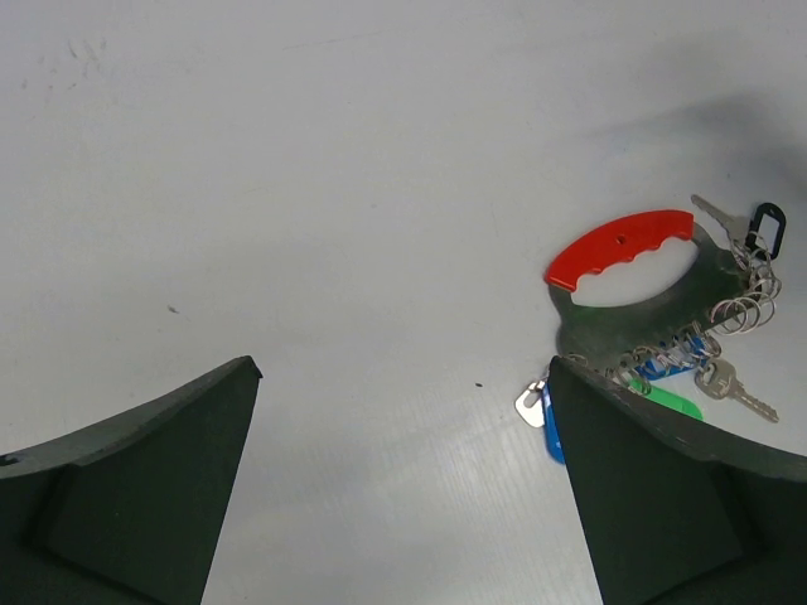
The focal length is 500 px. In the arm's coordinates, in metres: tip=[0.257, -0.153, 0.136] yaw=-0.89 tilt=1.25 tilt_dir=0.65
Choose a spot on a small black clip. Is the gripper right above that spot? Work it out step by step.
Small black clip: at (766, 208)
Spot straight below the gripper: (385, 424)
Gap right in the picture ≈ 0.264 m
Gap up in the picture ≈ 0.148 m
Picture right, in the arm's axes = (cos(yaw), sin(yaw)) = (cos(-0.89), sin(-0.89)) = (0.629, -0.777)
Picture up, in the arm's axes = (-sin(yaw), cos(yaw)) = (0.777, 0.629)
Move = gap right × picture right + gap up × picture up = 0.264 × (0.629, -0.777) + 0.148 × (0.777, 0.629) = (0.281, -0.112) m
New position = tip + move = (0.257, -0.153) + (0.281, -0.112) = (0.538, -0.265) m
Length of the move = √(0.281² + (-0.112)²) = 0.302 m
Lined up (within 0.02 m)? 0.302 ≥ 0.02, so no
